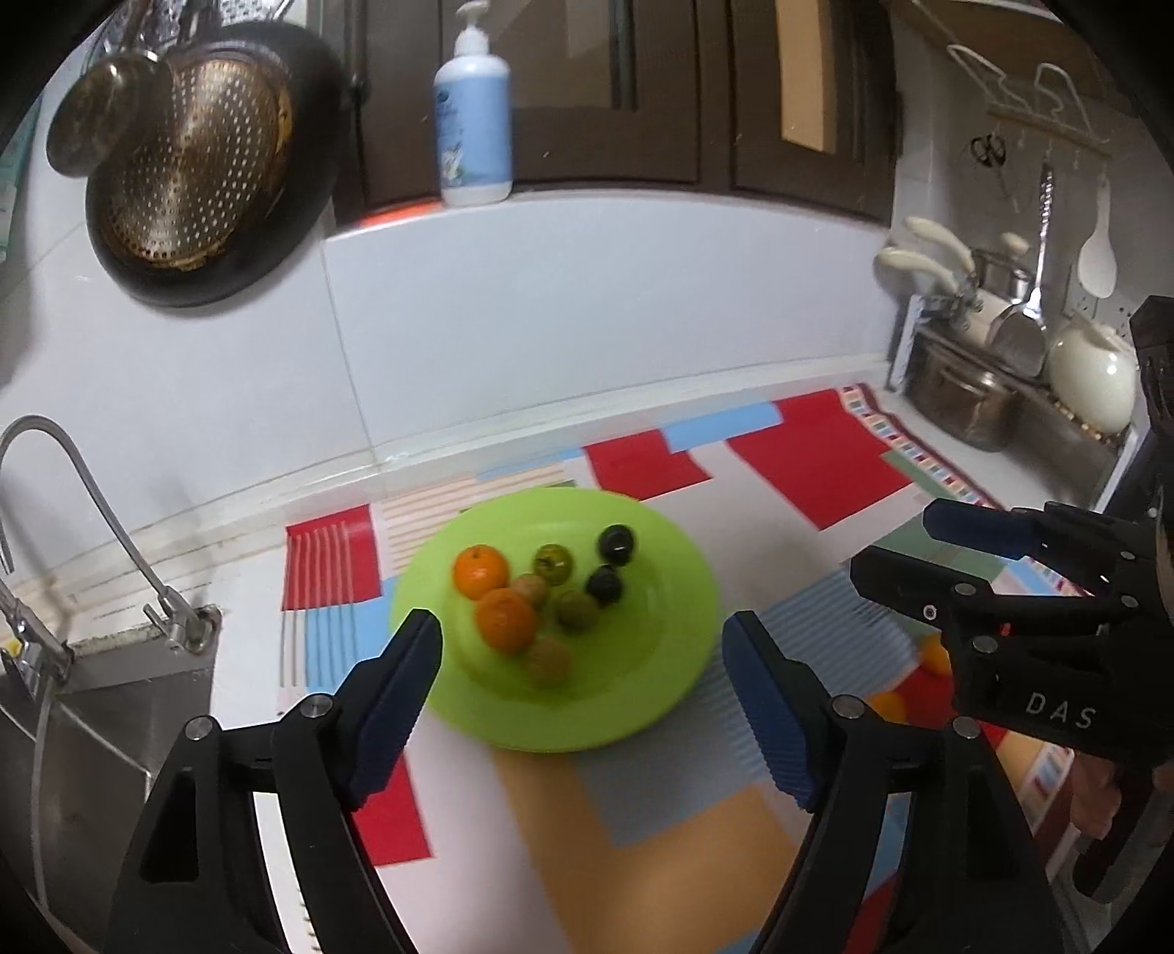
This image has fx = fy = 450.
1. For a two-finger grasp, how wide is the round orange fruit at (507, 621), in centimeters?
Looks like 3.9 cm.
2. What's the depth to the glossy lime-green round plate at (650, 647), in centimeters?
About 26.8 cm.
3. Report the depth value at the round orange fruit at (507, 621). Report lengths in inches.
I'd estimate 9.9 in.
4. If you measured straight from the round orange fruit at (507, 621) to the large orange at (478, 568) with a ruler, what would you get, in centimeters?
approx 5.0 cm
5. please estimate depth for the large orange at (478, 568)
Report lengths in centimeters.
The camera is 28.8 cm from the large orange at (478, 568).
